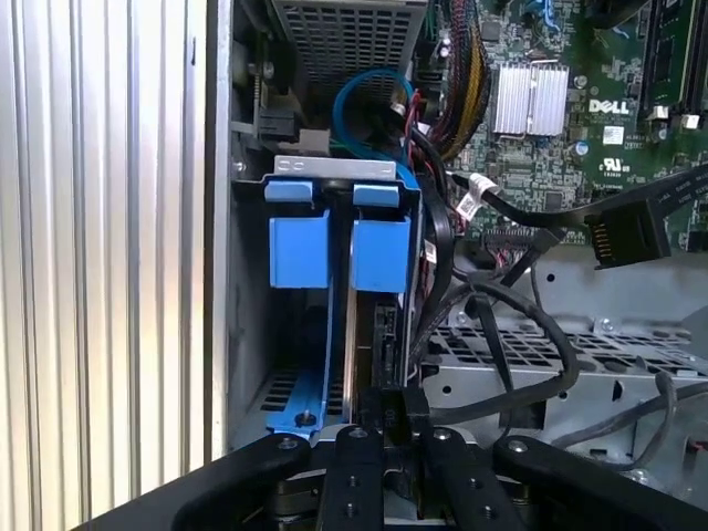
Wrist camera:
(1) Say the depth of the black plug near <384, 344>. Give it in m. Use a full sentence. It may not be in the frame, in which case answer "N/A".
Solution: The black plug near <384, 344> lies at roughly 0.170 m from the camera.
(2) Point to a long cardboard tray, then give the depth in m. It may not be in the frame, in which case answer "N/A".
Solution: N/A
(3) Check whether the distance from the camera to the point at <612, 123> is below 0.6 m. (Y/N)
Solution: Y.
